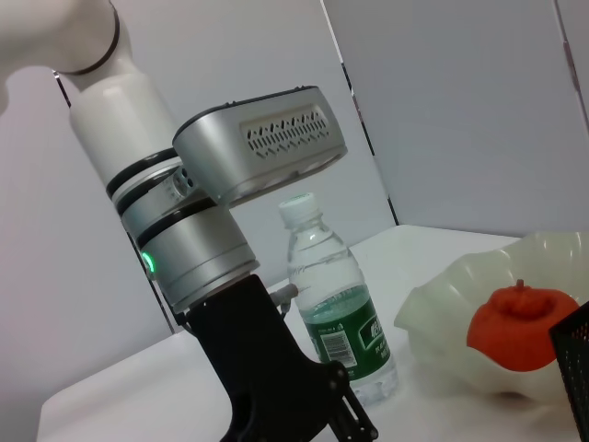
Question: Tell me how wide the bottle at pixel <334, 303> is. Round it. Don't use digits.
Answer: six centimetres

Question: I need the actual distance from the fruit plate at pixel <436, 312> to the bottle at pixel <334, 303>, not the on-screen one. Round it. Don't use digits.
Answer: ten centimetres

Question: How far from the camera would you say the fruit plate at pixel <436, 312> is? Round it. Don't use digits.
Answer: forty-nine centimetres

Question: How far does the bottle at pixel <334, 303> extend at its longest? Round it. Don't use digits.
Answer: eighteen centimetres

